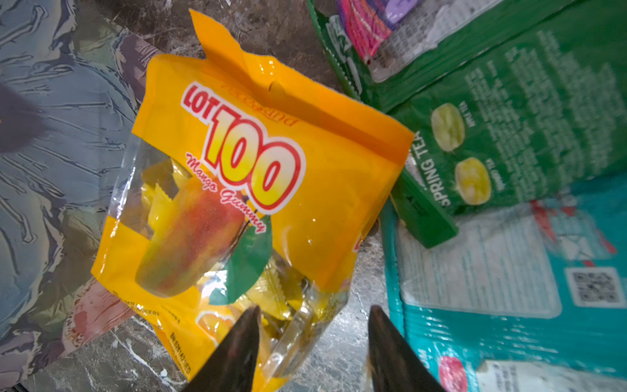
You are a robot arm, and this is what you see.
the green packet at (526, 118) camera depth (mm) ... 81
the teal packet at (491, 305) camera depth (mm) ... 91
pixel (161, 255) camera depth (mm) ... 121
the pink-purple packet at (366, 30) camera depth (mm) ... 96
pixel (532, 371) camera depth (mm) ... 84
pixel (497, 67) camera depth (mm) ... 83
